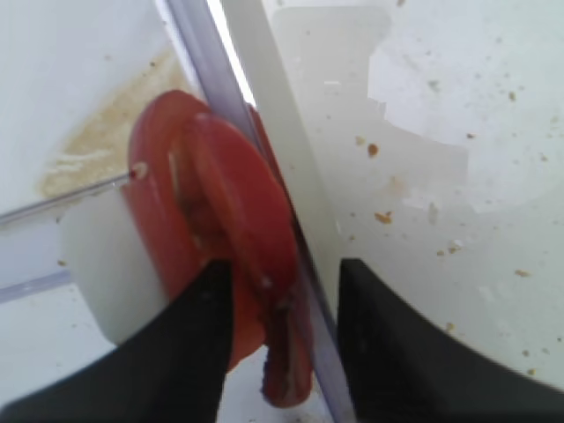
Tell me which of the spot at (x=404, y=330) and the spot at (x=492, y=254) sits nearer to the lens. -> spot at (x=404, y=330)
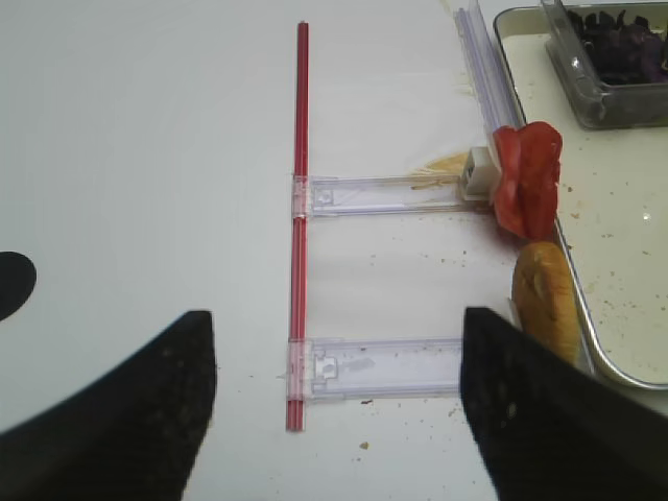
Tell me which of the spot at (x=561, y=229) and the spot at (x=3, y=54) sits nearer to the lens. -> spot at (x=561, y=229)
